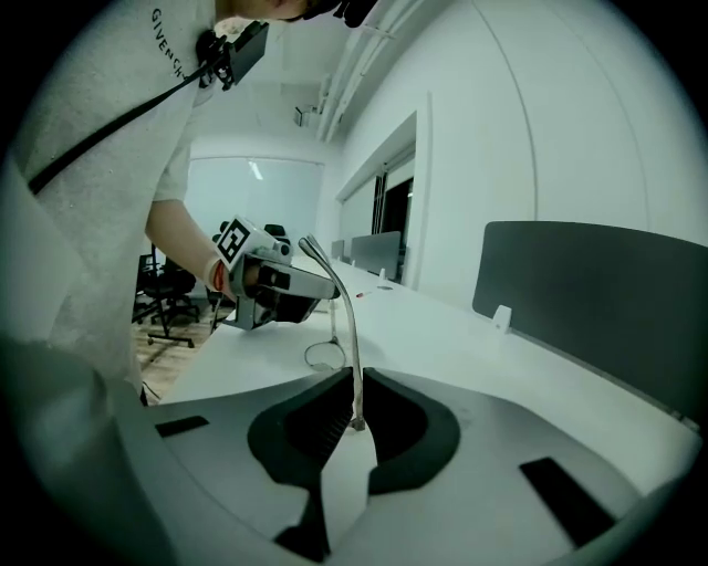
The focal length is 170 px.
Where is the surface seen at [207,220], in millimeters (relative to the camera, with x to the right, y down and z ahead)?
(-2532, -1100, 2176)

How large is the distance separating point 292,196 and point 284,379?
9.955ft

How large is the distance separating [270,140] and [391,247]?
10.237 ft

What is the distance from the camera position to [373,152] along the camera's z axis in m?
1.263

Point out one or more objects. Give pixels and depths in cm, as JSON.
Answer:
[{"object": "lens", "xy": [324, 357], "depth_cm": 21.9}]

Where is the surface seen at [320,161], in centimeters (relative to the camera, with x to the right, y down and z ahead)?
(-63.6, -215.6, 250.1)

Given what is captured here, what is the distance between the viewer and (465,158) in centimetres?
50.2

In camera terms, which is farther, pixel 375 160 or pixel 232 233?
pixel 375 160

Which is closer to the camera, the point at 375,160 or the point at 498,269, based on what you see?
the point at 498,269

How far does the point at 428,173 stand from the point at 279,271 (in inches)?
33.69

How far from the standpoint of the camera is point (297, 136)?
89.17 inches

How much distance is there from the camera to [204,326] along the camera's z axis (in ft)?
5.114

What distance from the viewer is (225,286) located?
210 mm

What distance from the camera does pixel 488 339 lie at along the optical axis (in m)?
0.284

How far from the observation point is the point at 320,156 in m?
2.475

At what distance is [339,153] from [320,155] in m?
0.341

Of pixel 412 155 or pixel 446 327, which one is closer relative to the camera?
pixel 446 327

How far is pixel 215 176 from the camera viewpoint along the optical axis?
6.688 feet
